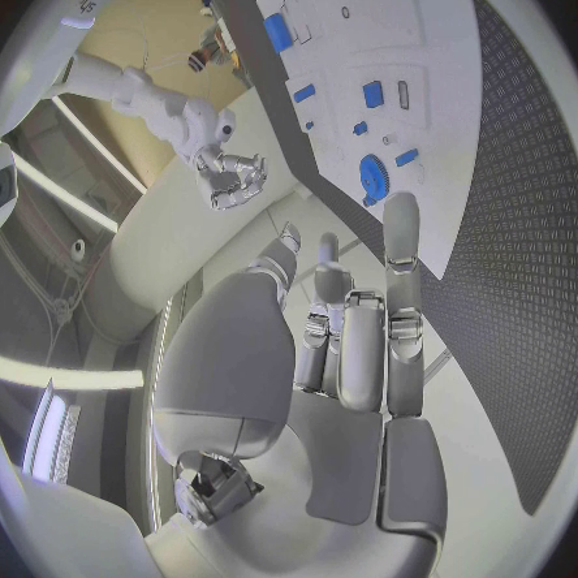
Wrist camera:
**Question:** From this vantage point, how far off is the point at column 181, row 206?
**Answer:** The depth is 92.4 centimeters.

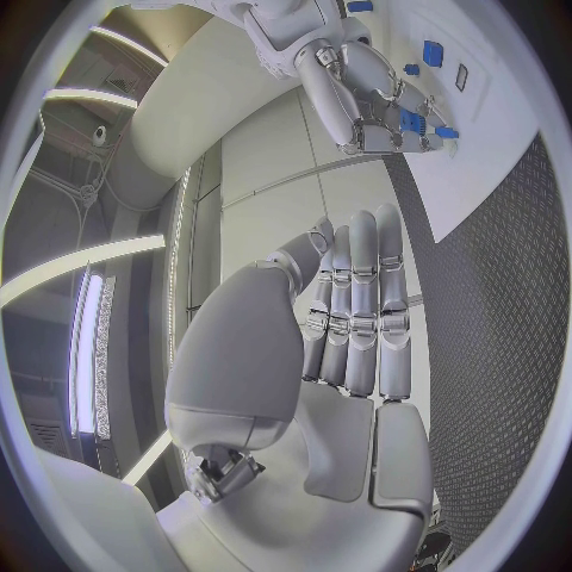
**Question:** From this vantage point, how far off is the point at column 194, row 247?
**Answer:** The depth is 142.7 centimeters.

